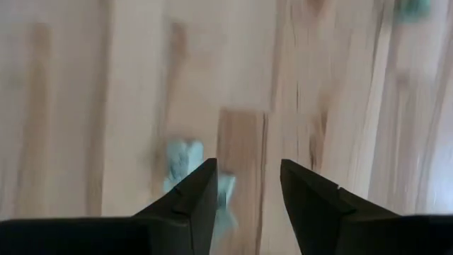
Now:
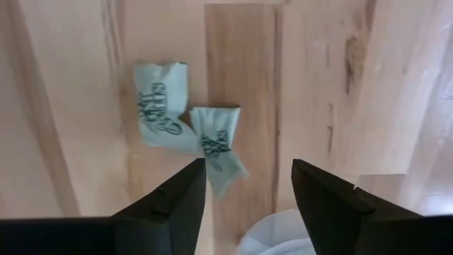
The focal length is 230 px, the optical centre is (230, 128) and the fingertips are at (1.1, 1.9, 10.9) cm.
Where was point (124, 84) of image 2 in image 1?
[159, 151]
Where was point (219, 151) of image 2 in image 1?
[218, 205]
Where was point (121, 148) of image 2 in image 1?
[146, 197]
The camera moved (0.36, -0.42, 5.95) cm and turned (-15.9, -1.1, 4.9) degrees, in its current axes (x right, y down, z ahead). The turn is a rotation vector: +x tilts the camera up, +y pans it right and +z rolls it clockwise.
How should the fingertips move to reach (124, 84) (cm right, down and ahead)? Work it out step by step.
In image 1: (159, 151)
Lens distortion: small
With the camera's turn undone = (159, 151) rotated by (15.9, 1.1, -4.9) degrees = (163, 93)
Shift in x = 163 − 124 = 39 px
Pixels from centre = 163 − 230 = -67 px
Depth = (focal length × move right − pixels from centre × move ahead) / shift = (230 × 0.36 − (-67) × 5.95) / 39 = (82.8 − (-398.65)) / 39 = 481.45 / 39 = 12.3 cm
Right of the camera = (x − centre x) × depth / focal length = (124 − 230) × 12.3 / 230 = -5.7 cm
Down from the camera = (y − centre y) × depth / focal length = (84 − 128) × 12.3 / 230 = -2.4 cm
Offset = (right, down, depth) − fingertips = (-5.7, -2.4, 12.3) − (1.1, 1.9, 10.9) = (-6.8, -4.3, 1.4) cm
Would closing now pinch that exact spot? no
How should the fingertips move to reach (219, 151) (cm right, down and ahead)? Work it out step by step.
In image 1: (218, 205)
Lens distortion: small
With the camera's turn undone = (218, 205) rotated by (15.9, 1.1, -4.9) degrees = (227, 139)
Shift in y = 139 − 151 = -12 px
Pixels from centre = 139 − 128 = 11 px
Depth = (focal length × move down − pixels from centre × move ahead) / shift = (230 × (-0.42) − 11 × 5.95) / (-12) = (-96.6 − 65.45) / (-12) = -162.05 / (-12) = 13.5 cm
Right of the camera = (x − centre x) × depth / focal length = (219 − 230) × 13.5 / 230 = -0.6 cm
Down from the camera = (y − centre y) × depth / focal length = (151 − 128) × 13.5 / 230 = 1.4 cm
Offset = (right, down, depth) − fingertips = (-0.6, 1.4, 13.5) − (1.1, 1.9, 10.9) = (-1.7, -0.5, 2.6) cm
Would closing now pinch that exact spot? no
